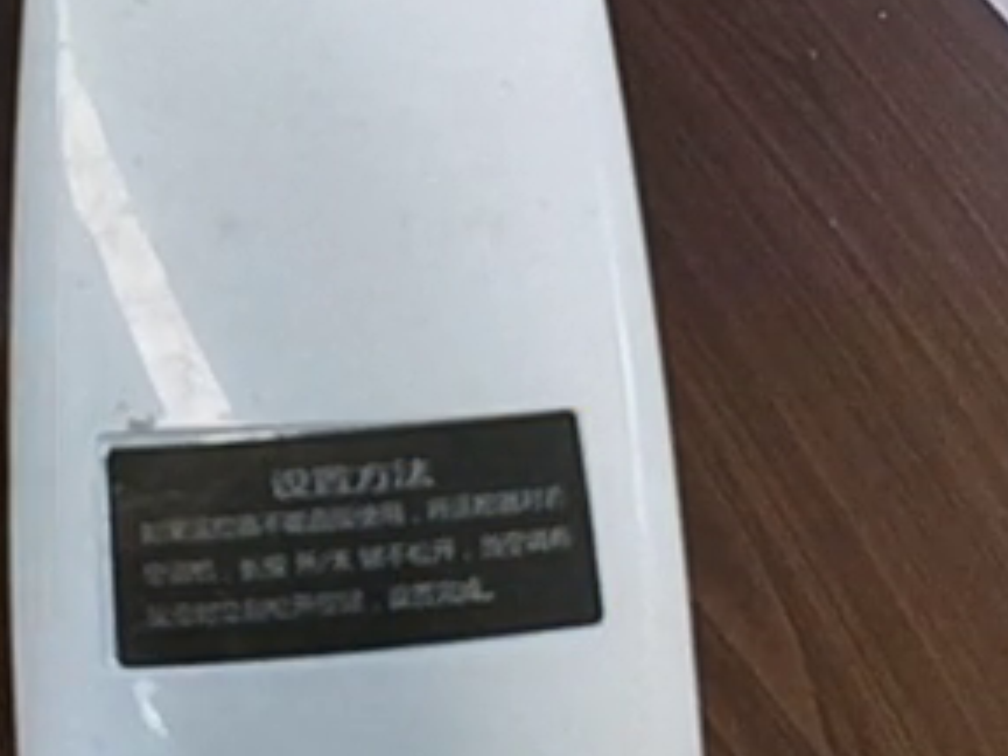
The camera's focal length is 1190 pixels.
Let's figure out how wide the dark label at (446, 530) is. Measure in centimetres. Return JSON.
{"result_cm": 1.6}

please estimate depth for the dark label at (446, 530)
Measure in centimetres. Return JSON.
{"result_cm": 8.4}

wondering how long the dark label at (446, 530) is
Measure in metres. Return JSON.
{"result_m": 0.034}

